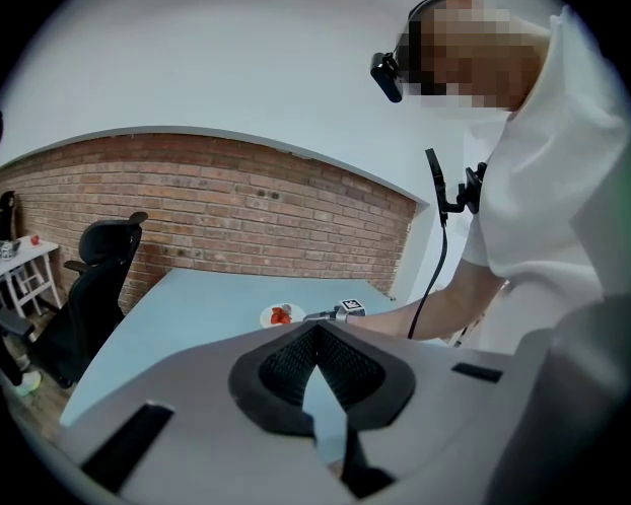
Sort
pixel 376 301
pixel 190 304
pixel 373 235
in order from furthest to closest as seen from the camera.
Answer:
1. pixel 373 235
2. pixel 376 301
3. pixel 190 304

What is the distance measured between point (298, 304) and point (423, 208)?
3.824 feet

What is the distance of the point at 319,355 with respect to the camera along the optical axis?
0.102 meters

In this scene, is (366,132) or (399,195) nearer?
(366,132)

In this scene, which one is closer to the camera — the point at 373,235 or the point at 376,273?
the point at 373,235

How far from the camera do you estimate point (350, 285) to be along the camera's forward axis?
0.968 meters

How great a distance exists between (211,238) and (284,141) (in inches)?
22.75

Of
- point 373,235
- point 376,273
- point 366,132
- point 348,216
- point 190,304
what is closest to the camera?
point 190,304

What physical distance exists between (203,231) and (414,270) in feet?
4.688

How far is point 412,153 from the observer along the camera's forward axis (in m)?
0.771

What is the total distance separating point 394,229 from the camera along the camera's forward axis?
1.091 meters

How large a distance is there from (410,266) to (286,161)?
3.821 ft

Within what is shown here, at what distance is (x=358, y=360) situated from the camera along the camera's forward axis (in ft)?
0.224

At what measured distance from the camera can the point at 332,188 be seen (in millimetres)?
823

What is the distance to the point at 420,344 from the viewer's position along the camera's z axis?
70 mm

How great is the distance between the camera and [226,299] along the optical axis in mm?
562

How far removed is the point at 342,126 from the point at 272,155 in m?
0.370

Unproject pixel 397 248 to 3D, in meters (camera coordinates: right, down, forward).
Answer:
(0.669, -0.027, 1.167)

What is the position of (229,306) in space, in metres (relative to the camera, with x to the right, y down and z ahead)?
(-0.330, 0.211, 0.531)

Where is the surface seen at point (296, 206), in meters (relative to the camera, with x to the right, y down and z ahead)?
(-0.100, -0.246, 0.790)

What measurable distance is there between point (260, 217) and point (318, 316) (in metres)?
0.558

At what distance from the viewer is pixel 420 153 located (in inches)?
31.19

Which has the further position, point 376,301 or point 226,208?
point 376,301
